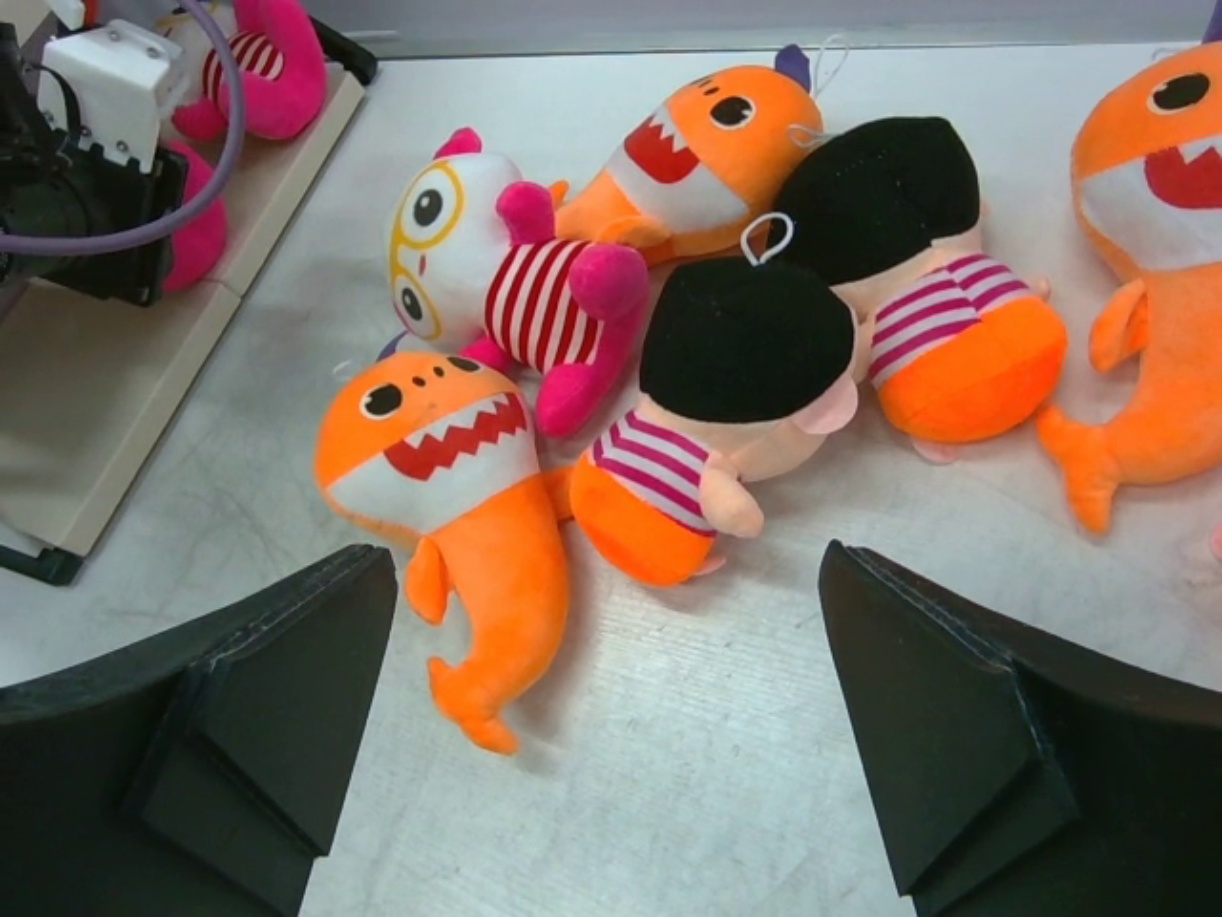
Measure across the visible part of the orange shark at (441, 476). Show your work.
Real size ≈ 19.0 cm
Edge pixels: (379, 361), (545, 669)
Apparent size = √((545 - 379)² + (669 - 361)²) = 350 px
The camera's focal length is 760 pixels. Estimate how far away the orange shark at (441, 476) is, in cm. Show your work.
Depth = focal length × real size / apparent size = 760 × 19.0 / 350 = 41.3 cm
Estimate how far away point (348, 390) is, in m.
0.413
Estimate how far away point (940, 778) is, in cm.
9.7
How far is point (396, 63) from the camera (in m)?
0.694
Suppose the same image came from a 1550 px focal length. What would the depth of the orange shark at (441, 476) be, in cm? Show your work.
Depth = focal length × real size / apparent size = 1550 × 19.0 / 350 = 84.1 cm
